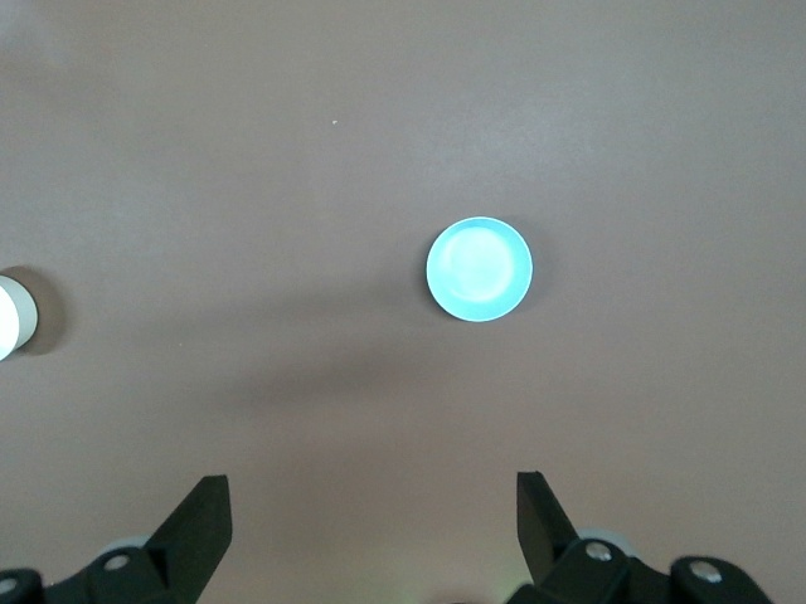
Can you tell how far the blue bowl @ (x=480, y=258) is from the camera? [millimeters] 582 mm.
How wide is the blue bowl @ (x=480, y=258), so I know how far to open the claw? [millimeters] 122 mm.
